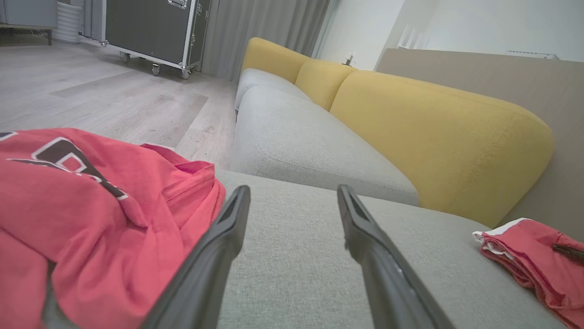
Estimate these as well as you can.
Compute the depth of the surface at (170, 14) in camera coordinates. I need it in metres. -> Roughly 1.89 m
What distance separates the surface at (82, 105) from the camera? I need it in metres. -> Roughly 1.12 m
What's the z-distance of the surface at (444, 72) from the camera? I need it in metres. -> Roughly 1.14 m
